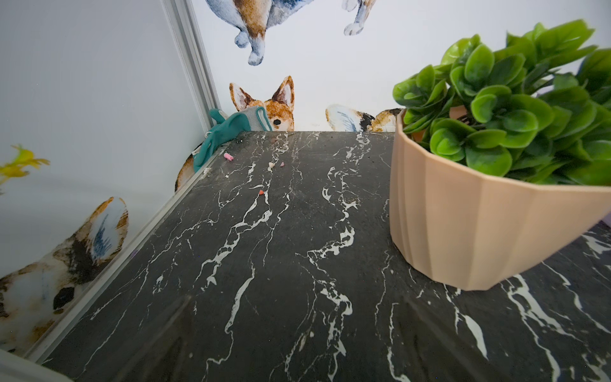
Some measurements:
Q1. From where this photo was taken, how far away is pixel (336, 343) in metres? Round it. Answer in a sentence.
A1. Looking through the camera, pixel (336, 343) is about 0.17 m away.

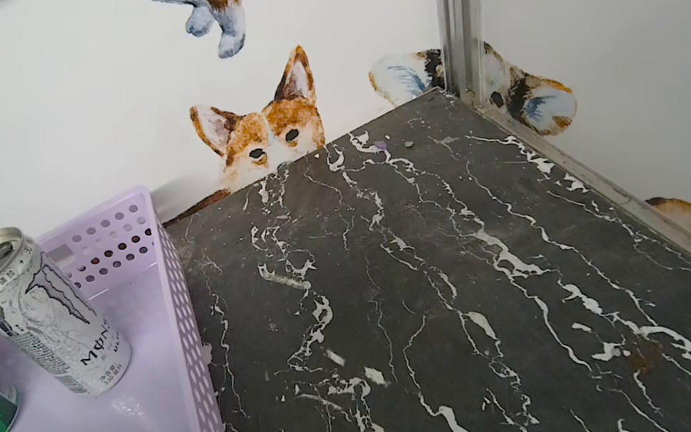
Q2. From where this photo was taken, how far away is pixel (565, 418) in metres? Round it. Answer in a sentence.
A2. Looking through the camera, pixel (565, 418) is about 0.29 m away.

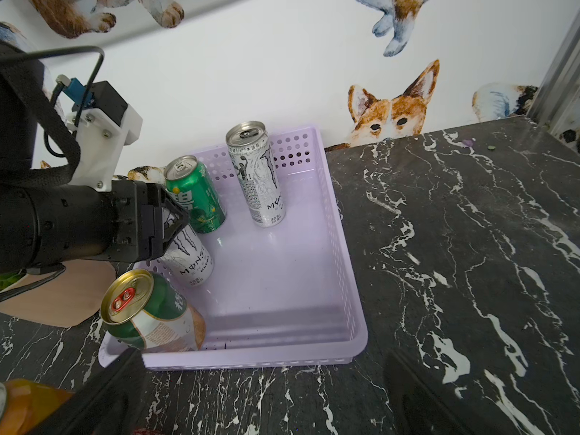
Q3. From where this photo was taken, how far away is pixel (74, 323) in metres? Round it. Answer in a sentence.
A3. Looking through the camera, pixel (74, 323) is about 0.34 m away.

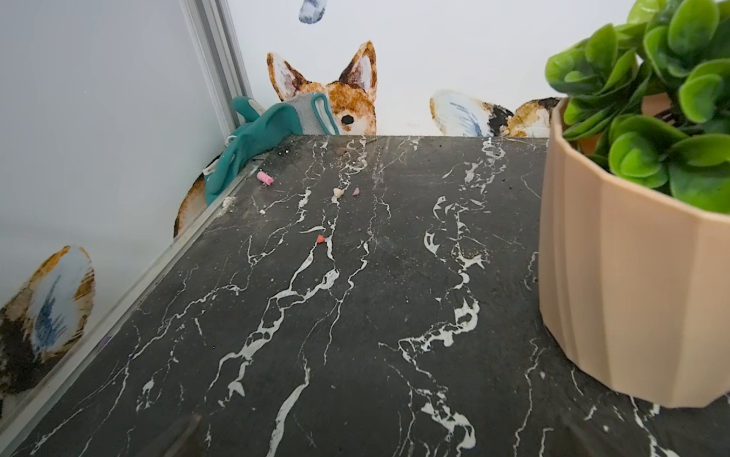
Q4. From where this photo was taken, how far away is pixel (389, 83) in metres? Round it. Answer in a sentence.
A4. Looking through the camera, pixel (389, 83) is about 0.45 m away.

